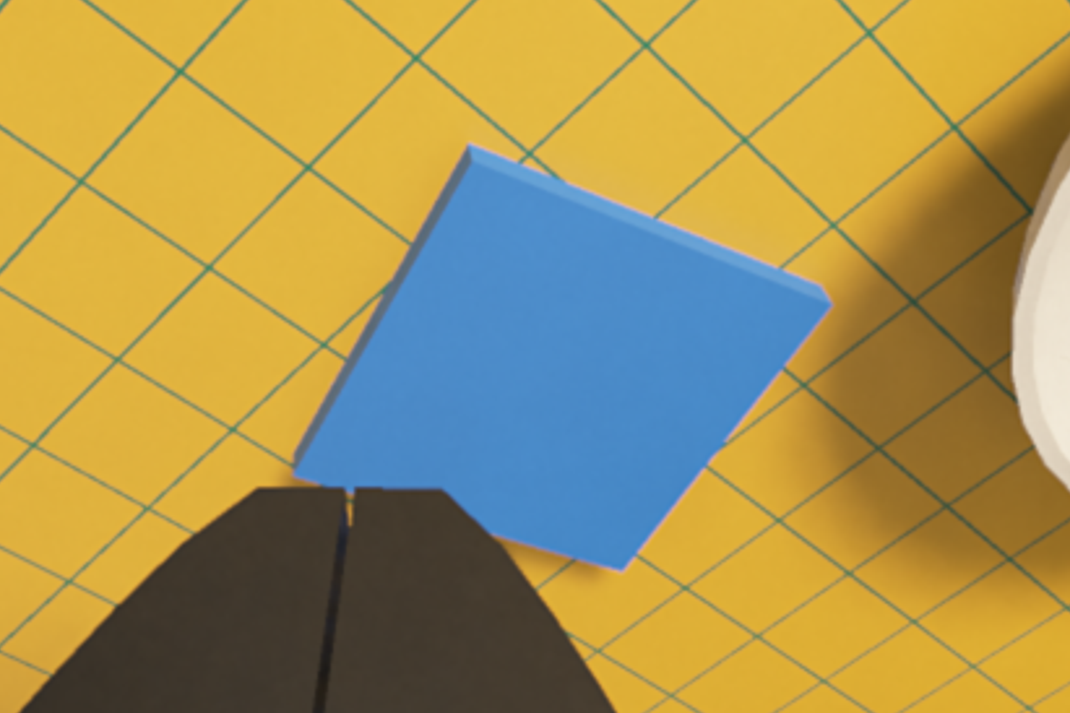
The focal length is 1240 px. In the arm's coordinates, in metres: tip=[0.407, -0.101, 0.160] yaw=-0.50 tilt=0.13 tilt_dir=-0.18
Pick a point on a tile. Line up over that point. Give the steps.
Tile: at (555, 363)
Where the gripper would land: (329, 60)
Offset right in the image ≈ 0.033 m
Offset up in the image ≈ -0.052 m
Image right, in the arm's axes = (cos(yaw), sin(yaw)) = (cos(-0.50), sin(-0.50)) = (0.878, -0.479)
Image up, in the arm's axes = (-sin(yaw), cos(yaw)) = (0.479, 0.878)
Move = offset right * image right + offset up * image up = 0.033 * (0.878, -0.479) + (-0.052) * (0.479, 0.878) = (0.004, -0.061) m
Target = tip + move = (0.407, -0.101) + (0.004, -0.061) = (0.411, -0.162) m
Distance to move = sqrt(0.004^2 + (-0.061)^2) = 0.061 m
Lined up to begin with (within 0.02 m)? 0.061 >= 0.02, so no
